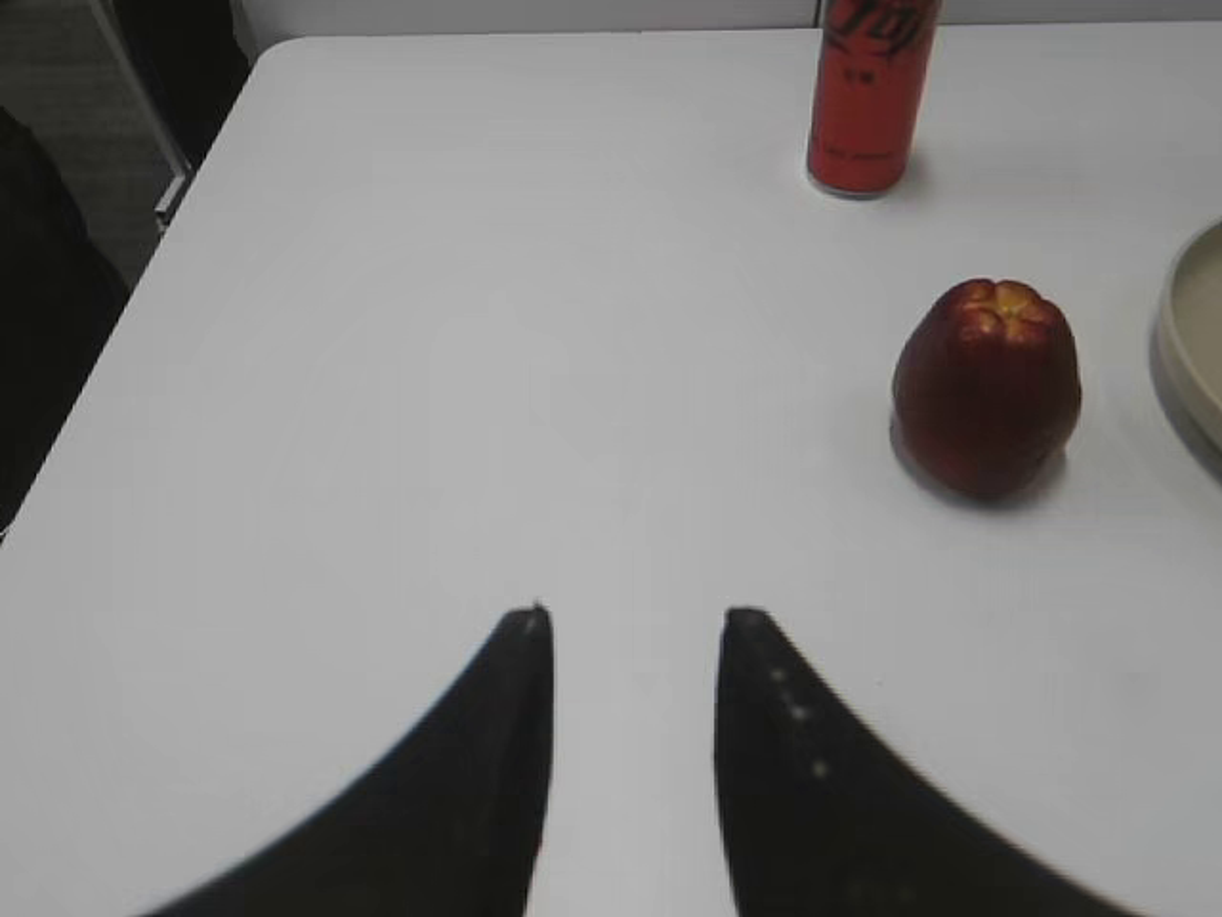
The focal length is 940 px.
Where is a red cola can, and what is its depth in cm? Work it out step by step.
Pixel: (873, 92)
Endpoints: (816, 89), (920, 102)
Apparent size = √((920 - 816)² + (102 - 89)²) = 105 px
Actual size ≈ 5.2 cm
Distance from the camera = focal length × actual size / apparent size = 940 × 5.2 / 105 = 46.6 cm
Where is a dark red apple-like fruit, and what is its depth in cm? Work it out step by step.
Pixel: (988, 388)
Endpoints: (937, 491), (1036, 293)
Apparent size = √((1036 - 937)² + (491 - 293)²) = 221 px
Actual size ≈ 8.8 cm
Distance from the camera = focal length × actual size / apparent size = 940 × 8.8 / 221 = 37.4 cm
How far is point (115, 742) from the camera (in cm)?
32.9
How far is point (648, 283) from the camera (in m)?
0.47
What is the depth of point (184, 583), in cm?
36.8
